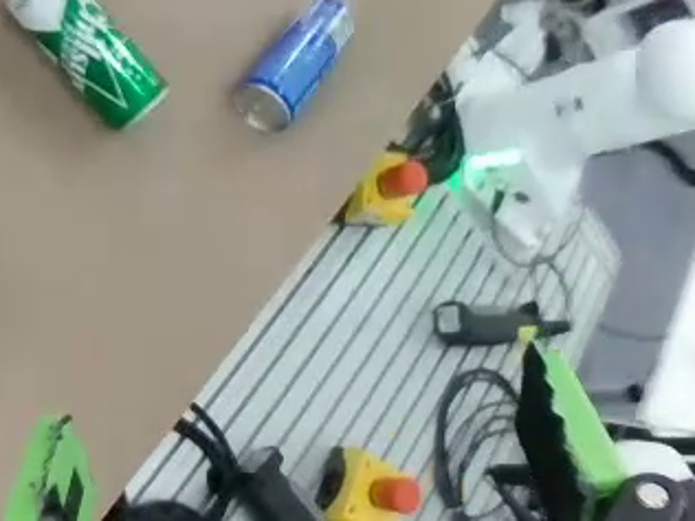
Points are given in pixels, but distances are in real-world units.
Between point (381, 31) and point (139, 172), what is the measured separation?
0.318 metres

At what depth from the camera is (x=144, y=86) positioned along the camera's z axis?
54.0 centimetres

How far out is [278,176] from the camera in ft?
2.187

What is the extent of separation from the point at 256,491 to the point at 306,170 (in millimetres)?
302

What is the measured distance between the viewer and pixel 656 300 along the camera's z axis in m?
2.833

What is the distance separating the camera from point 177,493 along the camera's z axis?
2.340 ft

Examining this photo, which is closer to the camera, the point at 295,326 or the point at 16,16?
the point at 16,16

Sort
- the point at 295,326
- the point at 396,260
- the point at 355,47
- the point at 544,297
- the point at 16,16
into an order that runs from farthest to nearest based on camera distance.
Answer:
the point at 544,297, the point at 396,260, the point at 295,326, the point at 355,47, the point at 16,16

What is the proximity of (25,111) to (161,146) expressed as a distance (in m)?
0.112

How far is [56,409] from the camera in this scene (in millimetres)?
516

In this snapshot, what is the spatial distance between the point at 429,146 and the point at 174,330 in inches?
19.06

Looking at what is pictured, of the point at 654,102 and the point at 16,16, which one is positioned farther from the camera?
the point at 654,102

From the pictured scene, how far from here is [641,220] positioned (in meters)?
2.832

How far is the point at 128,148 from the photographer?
579 millimetres

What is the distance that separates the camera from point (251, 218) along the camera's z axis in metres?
0.643

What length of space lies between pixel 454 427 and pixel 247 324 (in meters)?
0.411

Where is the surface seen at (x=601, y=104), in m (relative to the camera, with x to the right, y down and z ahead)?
(0.294, -0.173, 0.874)

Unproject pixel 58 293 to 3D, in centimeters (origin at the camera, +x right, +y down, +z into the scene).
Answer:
(-19.9, 2.5, 52.8)

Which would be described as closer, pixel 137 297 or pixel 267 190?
pixel 137 297

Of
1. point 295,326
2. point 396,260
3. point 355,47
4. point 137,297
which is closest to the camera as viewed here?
point 137,297

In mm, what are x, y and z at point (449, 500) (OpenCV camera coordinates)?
(126, 285, 921)

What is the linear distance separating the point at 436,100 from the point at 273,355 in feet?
1.287

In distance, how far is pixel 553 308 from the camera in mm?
1107
